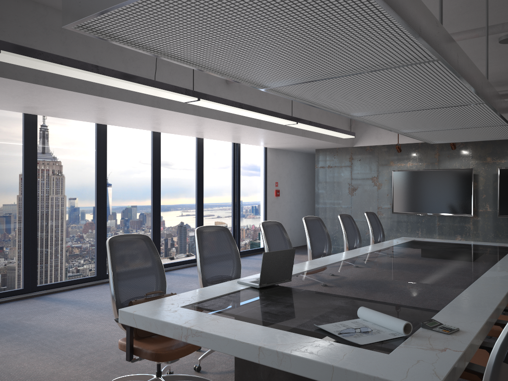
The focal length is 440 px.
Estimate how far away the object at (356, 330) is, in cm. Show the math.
Edge pixels: (339, 332), (372, 330)
True size ≈ 17.1 cm
Apparent size = sqrt((372 - 339)^2 + (332 - 330)^2) = 33 px
Depth = focal length * true size / apparent size = 440 * 17.1 / 33 = 228.0 cm
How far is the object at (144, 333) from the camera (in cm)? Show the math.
Edge pixels: (129, 302), (176, 294)
True size ≈ 34.5 cm
Apparent size = sqrt((176 - 129)^2 + (302 - 294)^2) = 48 px
Depth = focal length * true size / apparent size = 440 * 34.5 / 48 = 316.2 cm
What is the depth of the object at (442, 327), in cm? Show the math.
Edge pixels: (423, 322), (457, 331)
True size ≈ 19.1 cm
Apparent size = sqrt((457 - 423)^2 + (331 - 322)^2) = 35 px
Depth = focal length * true size / apparent size = 440 * 19.1 / 35 = 240.1 cm
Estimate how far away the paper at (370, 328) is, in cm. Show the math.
Edge pixels: (316, 325), (412, 328)
True size ≈ 51.7 cm
Apparent size = sqrt((412 - 316)^2 + (328 - 325)^2) = 96 px
Depth = focal length * true size / apparent size = 440 * 51.7 / 96 = 237.0 cm
